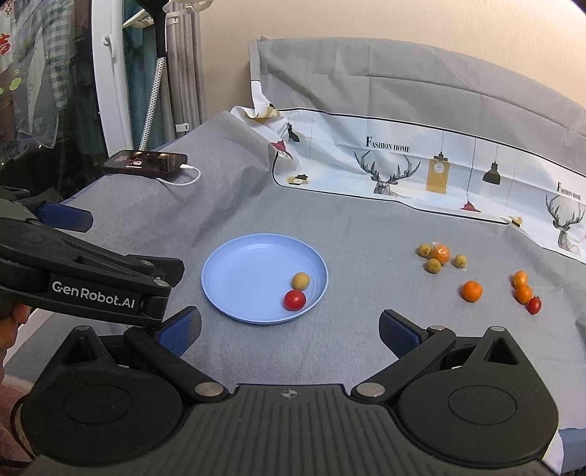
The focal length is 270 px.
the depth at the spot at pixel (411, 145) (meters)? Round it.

0.66 m.

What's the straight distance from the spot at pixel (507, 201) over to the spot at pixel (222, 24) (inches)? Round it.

47 in.

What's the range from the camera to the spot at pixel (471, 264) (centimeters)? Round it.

47 cm.

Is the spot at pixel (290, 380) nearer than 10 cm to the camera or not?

Nope.

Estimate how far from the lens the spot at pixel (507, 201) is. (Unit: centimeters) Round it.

60 cm.

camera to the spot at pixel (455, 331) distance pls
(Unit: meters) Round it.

0.35 m.

